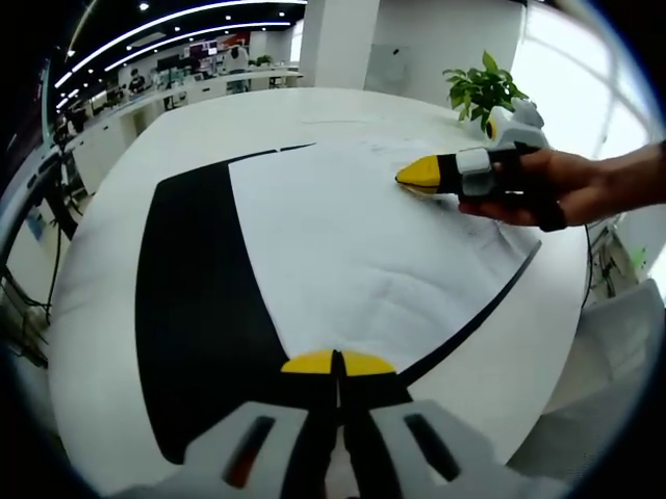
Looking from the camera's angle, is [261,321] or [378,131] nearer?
[261,321]

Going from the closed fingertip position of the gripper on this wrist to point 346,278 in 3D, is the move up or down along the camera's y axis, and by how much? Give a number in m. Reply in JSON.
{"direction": "up", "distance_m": 0.038}

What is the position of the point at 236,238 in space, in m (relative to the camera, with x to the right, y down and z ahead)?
(-0.084, -0.009, 0.174)

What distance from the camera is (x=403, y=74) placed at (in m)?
2.242

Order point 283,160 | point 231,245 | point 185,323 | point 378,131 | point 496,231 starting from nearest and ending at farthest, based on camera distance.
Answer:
point 185,323, point 231,245, point 496,231, point 283,160, point 378,131

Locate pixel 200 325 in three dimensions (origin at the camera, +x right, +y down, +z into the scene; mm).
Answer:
(-91, 51, 121)

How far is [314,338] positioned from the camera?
0.412 ft

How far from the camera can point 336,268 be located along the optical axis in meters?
0.161

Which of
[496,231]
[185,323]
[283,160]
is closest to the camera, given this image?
[185,323]

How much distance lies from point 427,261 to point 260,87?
16.795ft

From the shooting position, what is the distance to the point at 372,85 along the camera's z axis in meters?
2.772

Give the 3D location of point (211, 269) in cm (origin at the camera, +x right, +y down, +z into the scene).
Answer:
(-9.6, 1.6, 15.1)

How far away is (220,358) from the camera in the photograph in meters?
0.110

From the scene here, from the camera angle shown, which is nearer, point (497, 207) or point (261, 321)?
point (261, 321)

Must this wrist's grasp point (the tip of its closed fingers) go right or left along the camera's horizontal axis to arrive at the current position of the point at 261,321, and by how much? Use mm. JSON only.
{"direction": "left", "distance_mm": 51}

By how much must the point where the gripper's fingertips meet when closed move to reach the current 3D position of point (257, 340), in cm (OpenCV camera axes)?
(-5.2, -0.2, 0.7)

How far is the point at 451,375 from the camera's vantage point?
11.6 cm

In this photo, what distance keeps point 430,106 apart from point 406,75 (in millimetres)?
2098

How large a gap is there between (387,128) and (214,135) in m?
0.369

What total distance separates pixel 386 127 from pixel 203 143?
15.38 inches

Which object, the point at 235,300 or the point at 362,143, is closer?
the point at 235,300

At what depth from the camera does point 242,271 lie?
0.505 ft

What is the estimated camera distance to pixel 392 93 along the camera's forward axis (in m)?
2.572

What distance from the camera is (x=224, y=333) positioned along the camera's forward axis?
0.121m

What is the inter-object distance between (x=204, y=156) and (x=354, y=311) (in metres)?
0.315

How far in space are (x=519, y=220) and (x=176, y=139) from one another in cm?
58.9

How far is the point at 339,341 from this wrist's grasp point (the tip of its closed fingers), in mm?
10
